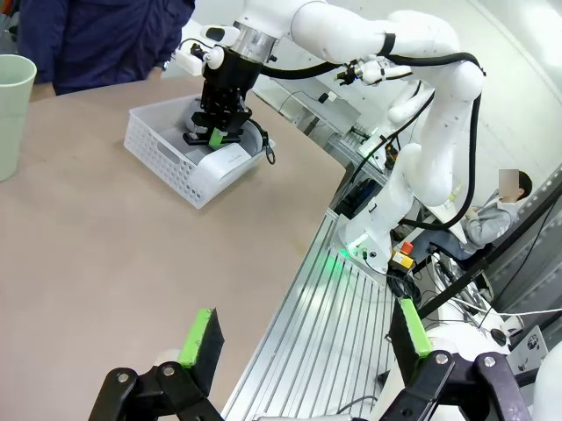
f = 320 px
In this image, the depth of the basket near 162,153 is roughly 510 mm.
In this image, the depth of the surface at 190,246 is roughly 477 mm.
In this image, the depth of the surface at 428,167 is roughly 745 mm.
In this image, the depth of the surface at 296,24 is roughly 448 mm.
In this image, the depth of the surface at 363,154 is roughly 2008 mm.
In this image, the depth of the surface at 432,286 is roughly 1035 mm.
The basket near 162,153 and the surface at 428,167 sit about 621 mm from each other.
